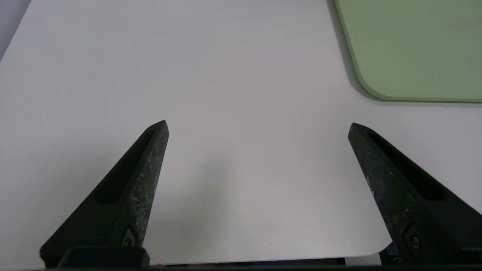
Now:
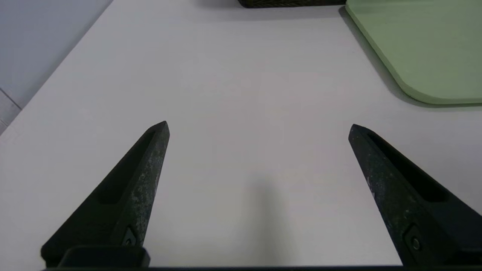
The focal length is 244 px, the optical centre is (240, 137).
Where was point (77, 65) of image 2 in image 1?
[44, 22]
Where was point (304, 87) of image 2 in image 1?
[277, 71]
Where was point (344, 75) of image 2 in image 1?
[315, 60]
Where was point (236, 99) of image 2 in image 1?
[214, 80]
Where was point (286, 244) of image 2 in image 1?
[247, 214]
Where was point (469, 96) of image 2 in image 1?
[411, 93]
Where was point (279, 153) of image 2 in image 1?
[248, 138]
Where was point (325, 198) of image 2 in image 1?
[281, 180]
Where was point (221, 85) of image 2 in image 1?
[200, 62]
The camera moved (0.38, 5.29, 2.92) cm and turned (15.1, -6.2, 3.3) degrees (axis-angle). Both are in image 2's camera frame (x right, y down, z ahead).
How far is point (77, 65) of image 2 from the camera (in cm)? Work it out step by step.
Match in image 1: (44, 22)
Lens distortion: small
Without the rotation = (44, 22) rotated by (-15.1, 6.2, -3.3) degrees = (93, 108)
Disparity in y = 108 - 65 = 43 px
Pixels from centre = 108 - 137 = -29 px
Depth = (focal length · move down - pixels from centre · move ahead) / disparity = (244 · 5.29 - (-29) · 2.92) / 43 = (1290.76 - (-84.68)) / 43 = 1375.44 / 43 = 32.0 cm
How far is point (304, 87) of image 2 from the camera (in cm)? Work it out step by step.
Match in image 1: (277, 71)
Lens distortion: small
Without the rotation = (277, 71) rotated by (-15.1, 6.2, -3.3) degrees = (301, 133)
Disparity in y = 133 - 87 = 46 px
Pixels from centre = 133 - 137 = -4 px
Depth = (focal length · move down - pixels from centre · move ahead) / disparity = (244 · 5.29 - (-4) · 2.92) / 46 = (1290.76 - (-11.68)) / 46 = 1302.44 / 46 = 28.3 cm
